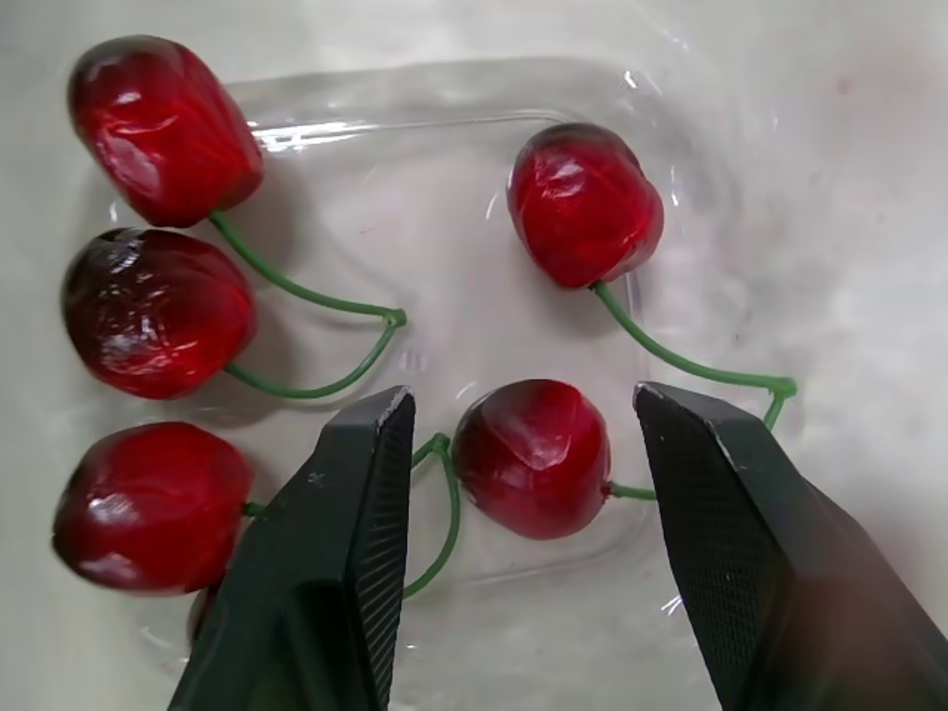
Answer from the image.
To grasp the single red cherry at 535,458, the gripper must open about 3 centimetres.
The z-distance from the camera to the single red cherry at 535,458 is 10 centimetres.
